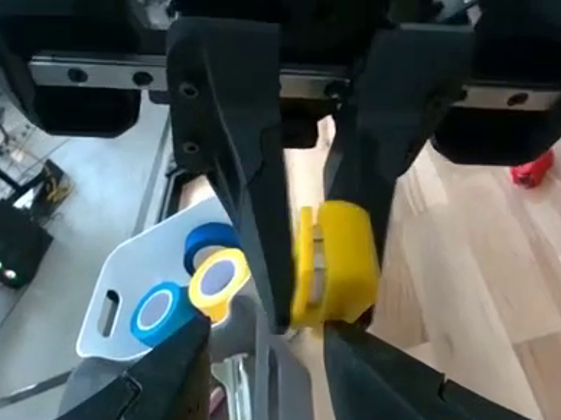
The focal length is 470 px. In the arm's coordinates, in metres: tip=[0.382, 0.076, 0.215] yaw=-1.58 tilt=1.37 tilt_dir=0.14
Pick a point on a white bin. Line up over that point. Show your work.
White bin: at (105, 305)
Going straight down, the gripper lands at: (278, 345)
Gap right in the picture ≈ -0.248 m
Gap up in the picture ≈ 0.287 m
Picture right, in the arm's axes = (cos(yaw), sin(yaw)) = (cos(-1.58), sin(-1.58)) = (-0.009, -1.000)
Picture up, in the arm's axes = (-sin(yaw), cos(yaw)) = (1.000, -0.009)
Move = gap right × picture right + gap up × picture up = -0.248 × (-0.009, -1.000) + 0.287 × (1.000, -0.009) = (0.289, 0.245) m
Goal = tip + move = (0.382, 0.076) + (0.289, 0.245) = (0.671, 0.321) m
Distance to move = √(0.289² + 0.245²) = 0.379 m
Already lined up (within 0.02 m)? 0.379 ≥ 0.02, so no
